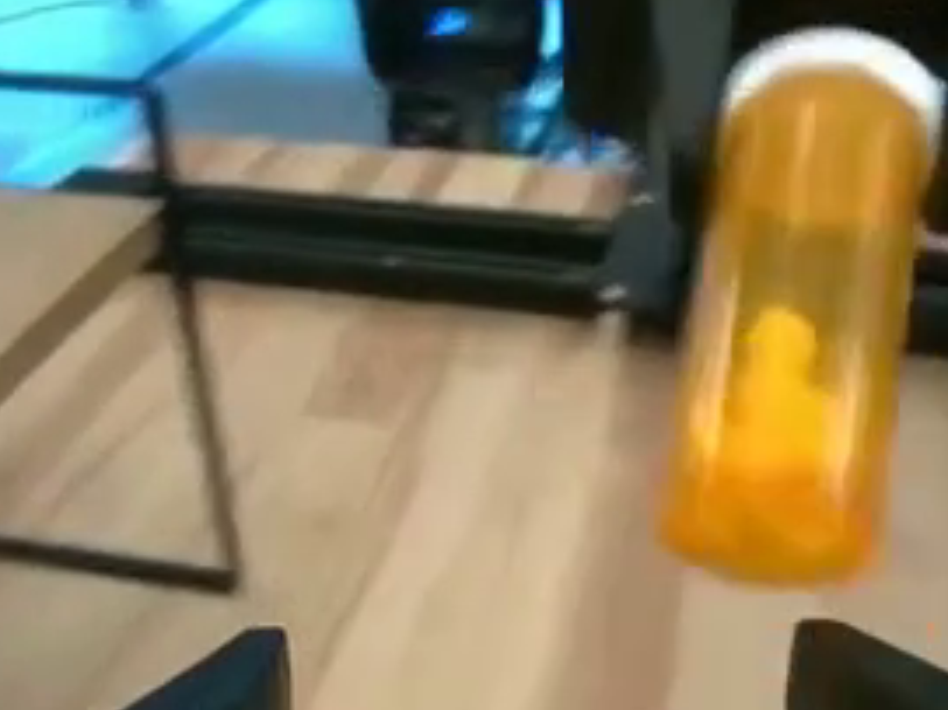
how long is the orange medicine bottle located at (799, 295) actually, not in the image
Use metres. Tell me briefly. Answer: Around 0.065 metres long.
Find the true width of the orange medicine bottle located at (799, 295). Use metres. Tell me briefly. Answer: About 0.023 metres, judging by the image.
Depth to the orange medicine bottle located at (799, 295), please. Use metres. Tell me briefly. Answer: Its depth is about 0.122 metres.
